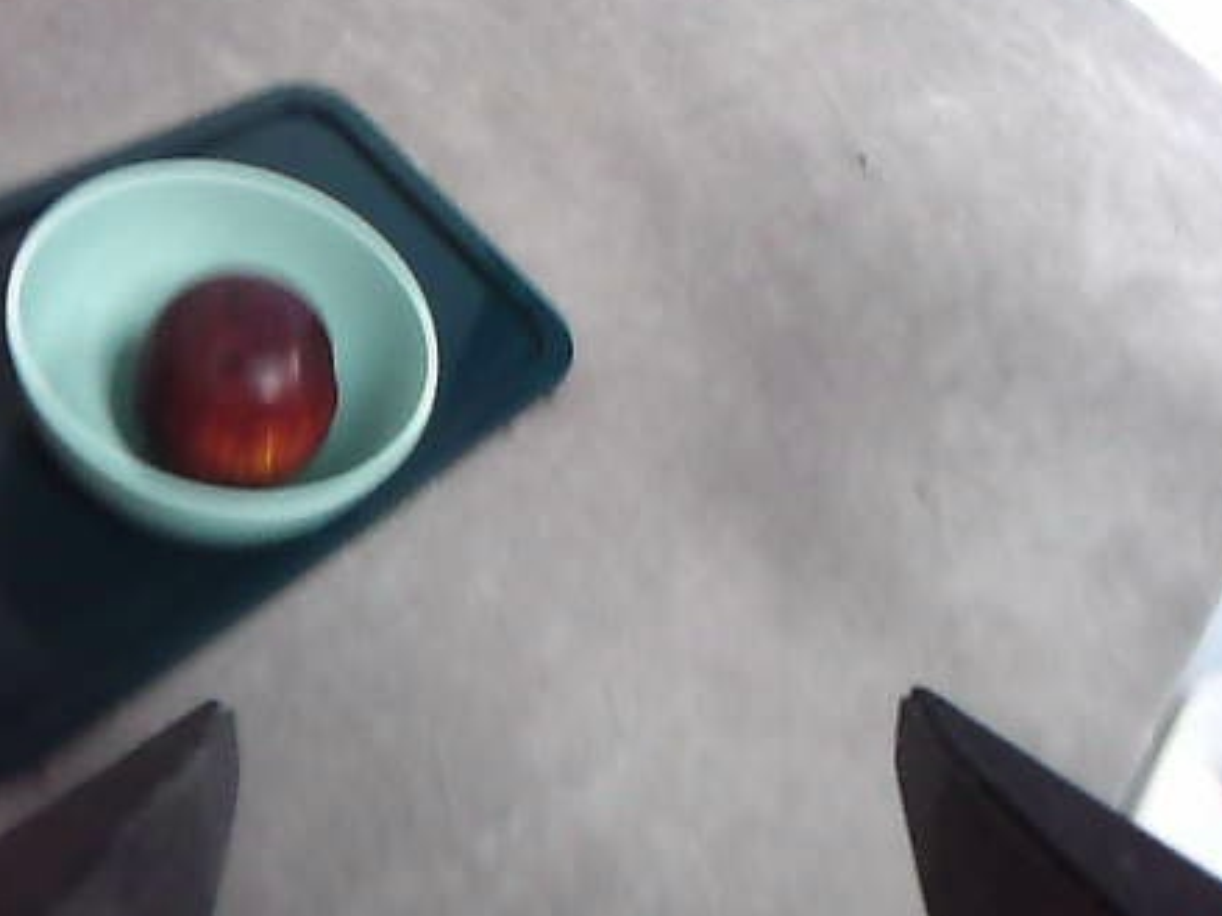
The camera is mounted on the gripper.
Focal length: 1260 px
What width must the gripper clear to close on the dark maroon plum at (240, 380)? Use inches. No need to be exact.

2 inches

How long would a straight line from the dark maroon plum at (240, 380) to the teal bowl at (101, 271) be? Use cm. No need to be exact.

7 centimetres

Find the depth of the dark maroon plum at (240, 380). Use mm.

360 millimetres

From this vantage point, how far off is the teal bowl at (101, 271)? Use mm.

392 millimetres

